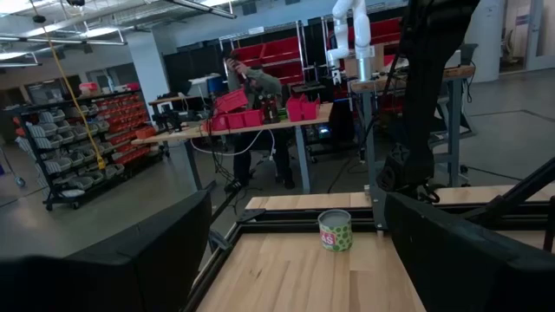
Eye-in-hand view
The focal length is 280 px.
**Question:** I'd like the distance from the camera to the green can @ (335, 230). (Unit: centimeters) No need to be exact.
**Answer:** Somewhere near 53 cm.

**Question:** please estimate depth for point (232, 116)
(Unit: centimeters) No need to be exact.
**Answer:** It's about 229 cm away.

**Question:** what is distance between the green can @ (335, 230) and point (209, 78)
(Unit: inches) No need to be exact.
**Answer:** ~155 in

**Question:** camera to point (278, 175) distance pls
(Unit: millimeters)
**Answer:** Maybe 2929 mm.

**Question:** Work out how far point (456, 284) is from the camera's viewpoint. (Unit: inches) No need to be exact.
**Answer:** About 3 in.

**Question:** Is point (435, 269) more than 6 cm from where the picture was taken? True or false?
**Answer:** true

